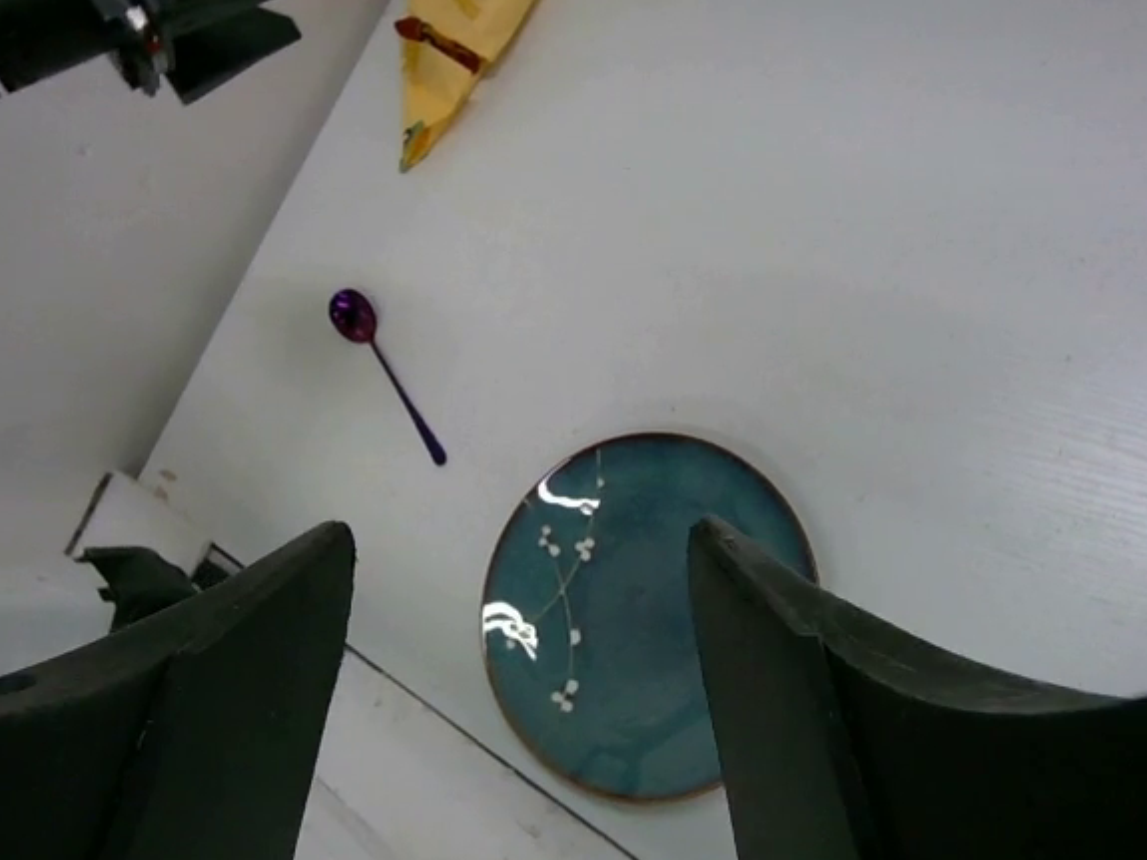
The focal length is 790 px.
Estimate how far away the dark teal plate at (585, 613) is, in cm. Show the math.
Actual size ≈ 21.7 cm
Edge pixels: (556, 772), (710, 445)
Size in pixels = sqrt((710 - 556)^2 + (772 - 445)^2) = 361 px
Depth = focal length * actual size / size in pixels = 790 * 21.7 / 361 = 47.5 cm
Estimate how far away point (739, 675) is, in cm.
10.7
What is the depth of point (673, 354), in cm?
53.9
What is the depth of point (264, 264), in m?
0.81
